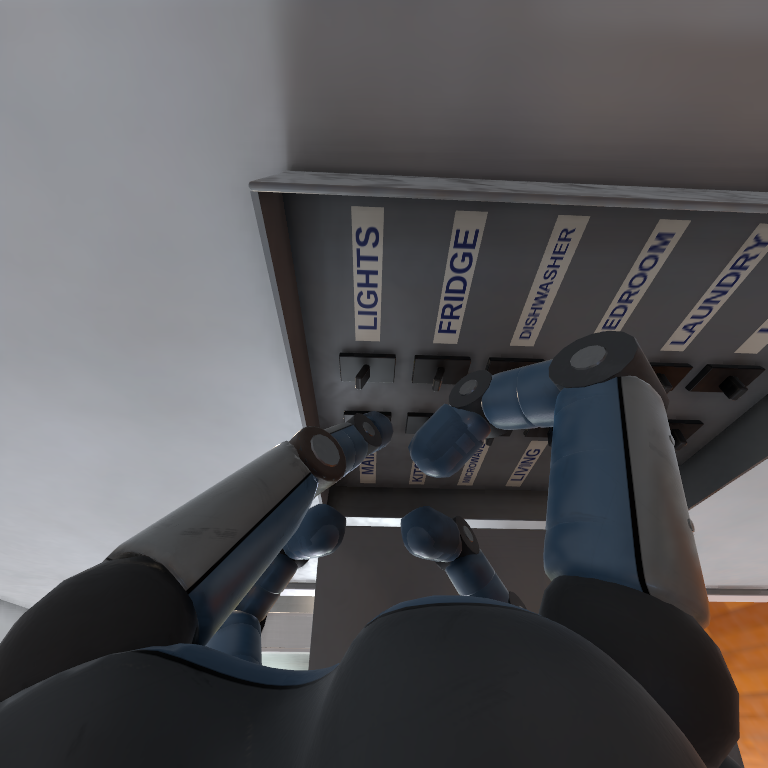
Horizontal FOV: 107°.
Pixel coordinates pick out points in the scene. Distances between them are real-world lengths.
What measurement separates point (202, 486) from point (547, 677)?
52.5 cm

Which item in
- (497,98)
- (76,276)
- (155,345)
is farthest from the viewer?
(155,345)

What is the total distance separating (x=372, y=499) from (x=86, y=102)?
15.96 inches

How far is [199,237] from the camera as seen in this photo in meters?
0.213

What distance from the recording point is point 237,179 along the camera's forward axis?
0.190 metres

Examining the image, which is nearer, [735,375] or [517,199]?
[517,199]

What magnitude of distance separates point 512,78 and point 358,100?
0.286 feet

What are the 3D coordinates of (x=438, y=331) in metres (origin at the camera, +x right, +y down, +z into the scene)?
(0.044, -0.042, 0.229)

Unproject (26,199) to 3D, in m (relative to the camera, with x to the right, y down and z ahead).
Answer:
(-0.248, -0.128, 0.198)

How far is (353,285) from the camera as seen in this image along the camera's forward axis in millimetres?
206

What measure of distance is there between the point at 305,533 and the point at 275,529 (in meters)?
0.069

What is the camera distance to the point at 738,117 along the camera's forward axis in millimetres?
170

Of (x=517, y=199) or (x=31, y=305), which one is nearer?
(x=517, y=199)

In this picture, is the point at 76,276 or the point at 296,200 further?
the point at 76,276

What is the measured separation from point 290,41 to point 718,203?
0.764 feet

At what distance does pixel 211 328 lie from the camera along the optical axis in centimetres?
26.2

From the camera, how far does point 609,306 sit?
0.215 m

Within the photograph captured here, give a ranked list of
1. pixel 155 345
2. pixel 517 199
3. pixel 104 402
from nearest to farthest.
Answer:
pixel 517 199, pixel 155 345, pixel 104 402

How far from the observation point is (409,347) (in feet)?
0.786

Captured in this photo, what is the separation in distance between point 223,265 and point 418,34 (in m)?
0.187

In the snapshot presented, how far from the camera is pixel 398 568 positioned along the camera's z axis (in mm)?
332

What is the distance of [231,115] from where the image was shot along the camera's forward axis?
6.70 inches

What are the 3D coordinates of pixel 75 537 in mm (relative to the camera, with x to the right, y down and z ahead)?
(-607, 302, 562)
